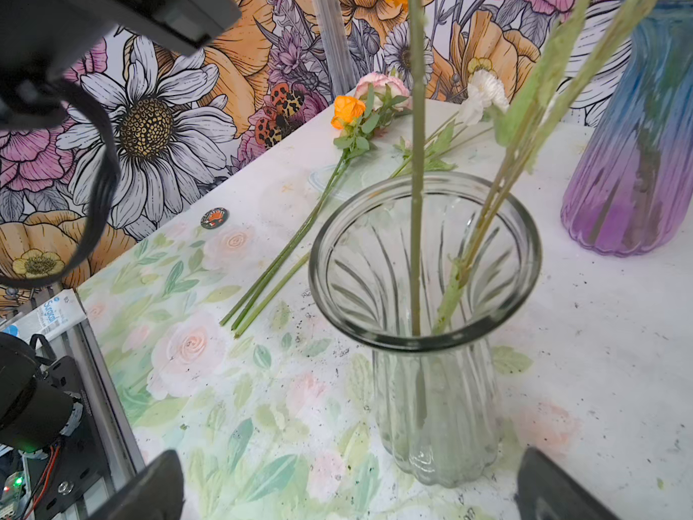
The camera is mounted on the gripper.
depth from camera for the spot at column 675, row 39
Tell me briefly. Depth: 0.234 m.
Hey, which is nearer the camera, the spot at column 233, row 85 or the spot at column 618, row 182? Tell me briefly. That would be the spot at column 618, row 182.
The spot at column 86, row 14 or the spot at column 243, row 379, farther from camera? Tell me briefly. The spot at column 243, row 379 sits farther back.
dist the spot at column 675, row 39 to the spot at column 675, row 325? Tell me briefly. Somewhere around 0.221 m.
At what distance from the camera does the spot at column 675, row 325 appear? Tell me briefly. I'd estimate 0.301 m.
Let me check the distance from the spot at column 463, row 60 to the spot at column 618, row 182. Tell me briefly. Estimated: 0.410 m.
